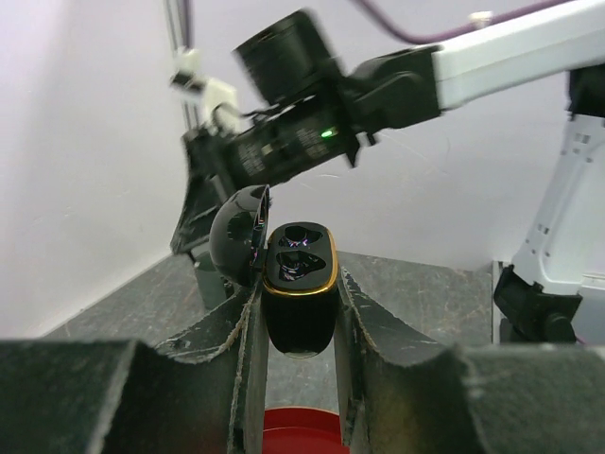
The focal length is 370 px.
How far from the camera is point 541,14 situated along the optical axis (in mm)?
303

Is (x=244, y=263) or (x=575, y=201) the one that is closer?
(x=244, y=263)

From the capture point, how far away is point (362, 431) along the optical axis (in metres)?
0.074

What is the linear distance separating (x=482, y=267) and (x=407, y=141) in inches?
12.34

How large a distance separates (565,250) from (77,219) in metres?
0.789

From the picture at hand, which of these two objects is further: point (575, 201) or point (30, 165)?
point (30, 165)

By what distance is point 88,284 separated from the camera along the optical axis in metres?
0.741

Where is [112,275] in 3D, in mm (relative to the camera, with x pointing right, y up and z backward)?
(-421, -101, -790)

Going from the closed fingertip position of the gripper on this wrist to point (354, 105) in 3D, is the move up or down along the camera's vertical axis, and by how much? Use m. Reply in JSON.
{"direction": "up", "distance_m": 0.118}

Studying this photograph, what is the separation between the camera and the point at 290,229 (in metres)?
0.137

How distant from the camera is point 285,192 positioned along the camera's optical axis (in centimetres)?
91.5

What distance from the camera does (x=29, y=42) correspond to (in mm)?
597

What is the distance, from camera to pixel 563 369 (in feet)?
0.106

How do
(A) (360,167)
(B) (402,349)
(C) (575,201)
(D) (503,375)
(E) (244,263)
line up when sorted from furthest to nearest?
(A) (360,167) → (C) (575,201) → (E) (244,263) → (B) (402,349) → (D) (503,375)

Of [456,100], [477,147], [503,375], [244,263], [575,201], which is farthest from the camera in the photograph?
[477,147]

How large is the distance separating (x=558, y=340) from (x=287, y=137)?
0.385m

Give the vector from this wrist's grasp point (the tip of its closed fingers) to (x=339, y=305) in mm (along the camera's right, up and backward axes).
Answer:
(11, -5, 37)

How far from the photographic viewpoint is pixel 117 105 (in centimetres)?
75.3

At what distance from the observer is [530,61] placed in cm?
31.3

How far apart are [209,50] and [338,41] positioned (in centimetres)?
31.5

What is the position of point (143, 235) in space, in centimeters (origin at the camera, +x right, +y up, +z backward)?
(-38.1, -1.5, -85.2)

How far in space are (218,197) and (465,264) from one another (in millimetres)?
636

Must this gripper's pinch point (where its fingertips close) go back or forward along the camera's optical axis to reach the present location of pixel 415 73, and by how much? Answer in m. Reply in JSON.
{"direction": "forward", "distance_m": 0.143}

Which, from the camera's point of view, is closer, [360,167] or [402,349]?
[402,349]

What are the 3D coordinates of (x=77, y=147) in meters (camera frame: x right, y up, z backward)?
(-0.433, 0.153, -0.690)

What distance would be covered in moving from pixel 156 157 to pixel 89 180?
0.577 ft

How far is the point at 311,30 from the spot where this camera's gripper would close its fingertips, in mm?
217
